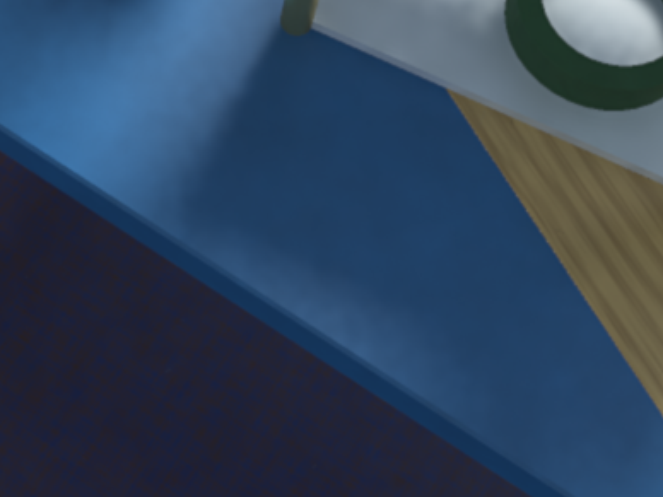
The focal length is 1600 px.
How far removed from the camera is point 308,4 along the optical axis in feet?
2.593

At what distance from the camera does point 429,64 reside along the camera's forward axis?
0.816m

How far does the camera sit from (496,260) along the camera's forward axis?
78.8cm

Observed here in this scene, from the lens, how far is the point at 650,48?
0.838 m

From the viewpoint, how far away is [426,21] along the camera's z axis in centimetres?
82.5

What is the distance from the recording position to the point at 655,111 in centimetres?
82.4
